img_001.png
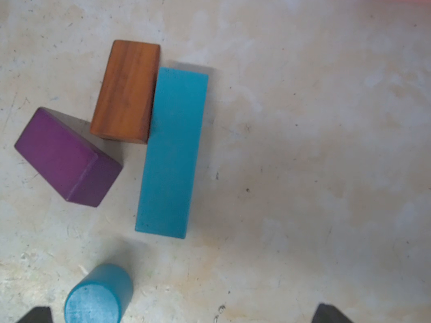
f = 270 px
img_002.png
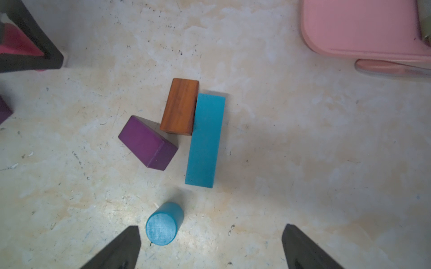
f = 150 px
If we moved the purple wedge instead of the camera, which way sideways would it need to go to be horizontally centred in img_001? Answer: Right
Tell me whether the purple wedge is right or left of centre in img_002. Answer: Left
